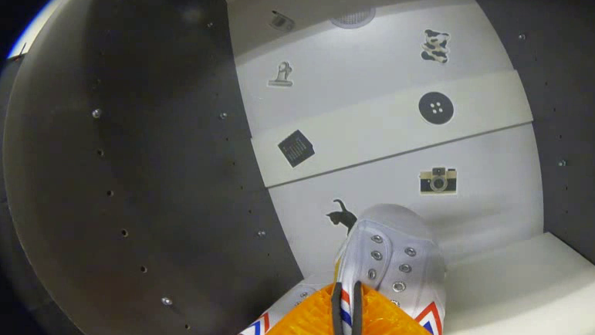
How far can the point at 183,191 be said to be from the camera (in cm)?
19.4

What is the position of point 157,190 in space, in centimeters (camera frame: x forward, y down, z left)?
(17.2, 1.7, 10.8)

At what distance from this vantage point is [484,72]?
0.206m

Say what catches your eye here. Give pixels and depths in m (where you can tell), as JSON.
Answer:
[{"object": "round button", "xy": [436, 108], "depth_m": 0.232}, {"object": "back wall", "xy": [384, 126], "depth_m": 0.255}, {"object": "shoe", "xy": [398, 258]}, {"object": "cabinet", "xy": [160, 149], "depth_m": 0.186}, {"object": "dark square", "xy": [296, 148], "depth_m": 0.292}, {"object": "white shelf", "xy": [531, 311], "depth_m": 0.100}]

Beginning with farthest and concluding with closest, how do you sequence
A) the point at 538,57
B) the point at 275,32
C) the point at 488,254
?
the point at 275,32 → the point at 488,254 → the point at 538,57

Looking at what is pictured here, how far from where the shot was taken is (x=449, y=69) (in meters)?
0.222

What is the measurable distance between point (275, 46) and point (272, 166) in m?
0.181

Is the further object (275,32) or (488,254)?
(275,32)

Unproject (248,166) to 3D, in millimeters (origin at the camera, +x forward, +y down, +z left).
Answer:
(292, -2, 58)

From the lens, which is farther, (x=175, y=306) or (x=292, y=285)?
(x=292, y=285)

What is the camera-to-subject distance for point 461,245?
0.232 m

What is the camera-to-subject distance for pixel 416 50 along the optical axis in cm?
23.5

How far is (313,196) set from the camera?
28.8 cm

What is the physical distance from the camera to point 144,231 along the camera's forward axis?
0.149 m

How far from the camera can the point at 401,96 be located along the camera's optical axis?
24.6 cm

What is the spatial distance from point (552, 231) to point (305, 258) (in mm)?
317

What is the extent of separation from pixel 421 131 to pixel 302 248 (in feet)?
0.692

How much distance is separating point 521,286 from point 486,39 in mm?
313
